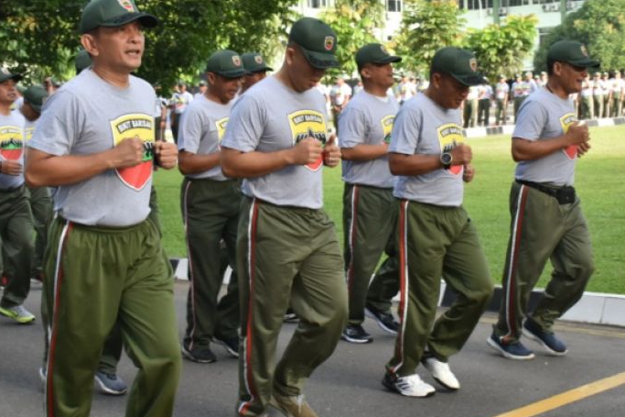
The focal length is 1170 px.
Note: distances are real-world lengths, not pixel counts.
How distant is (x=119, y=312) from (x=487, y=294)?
246 centimetres

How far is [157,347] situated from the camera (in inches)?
188

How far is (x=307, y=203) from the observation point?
5.84 metres

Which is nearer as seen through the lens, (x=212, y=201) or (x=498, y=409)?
(x=498, y=409)

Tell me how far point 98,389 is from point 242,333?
4.99 feet

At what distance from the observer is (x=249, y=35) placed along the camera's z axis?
23.9 metres

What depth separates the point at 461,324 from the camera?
6.59 m

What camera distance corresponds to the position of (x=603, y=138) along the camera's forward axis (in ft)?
89.5

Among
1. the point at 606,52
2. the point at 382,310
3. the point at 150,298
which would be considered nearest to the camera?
the point at 150,298

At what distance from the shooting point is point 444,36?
50069 millimetres

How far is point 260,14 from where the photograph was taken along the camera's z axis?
24652 mm

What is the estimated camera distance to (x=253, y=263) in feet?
19.0

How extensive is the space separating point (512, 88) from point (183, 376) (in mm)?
36094

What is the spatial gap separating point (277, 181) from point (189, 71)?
14.9m

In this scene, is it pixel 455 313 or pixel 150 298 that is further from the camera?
pixel 455 313

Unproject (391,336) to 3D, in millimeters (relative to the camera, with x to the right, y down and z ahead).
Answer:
(573, 930, 8514)

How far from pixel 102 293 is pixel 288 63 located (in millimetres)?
1629

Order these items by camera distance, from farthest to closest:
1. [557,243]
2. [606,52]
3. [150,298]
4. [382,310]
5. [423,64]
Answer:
[606,52], [423,64], [382,310], [557,243], [150,298]

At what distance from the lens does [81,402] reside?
4.82 metres

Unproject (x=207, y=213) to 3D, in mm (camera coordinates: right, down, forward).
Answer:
(-713, 30, 7967)

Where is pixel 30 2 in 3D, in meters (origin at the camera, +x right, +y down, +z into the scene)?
(-3.83, -2.80, 15.94)

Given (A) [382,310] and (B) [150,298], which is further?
(A) [382,310]

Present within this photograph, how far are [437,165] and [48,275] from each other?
2460 mm
